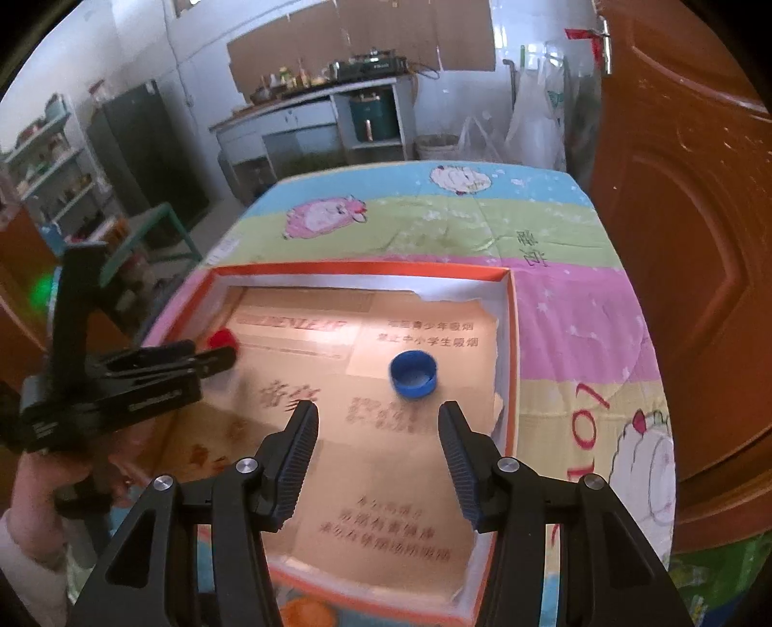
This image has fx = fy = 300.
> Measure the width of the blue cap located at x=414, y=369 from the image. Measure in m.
Approximately 0.029 metres.
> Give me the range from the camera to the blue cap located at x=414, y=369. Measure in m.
Approximately 0.187 metres.
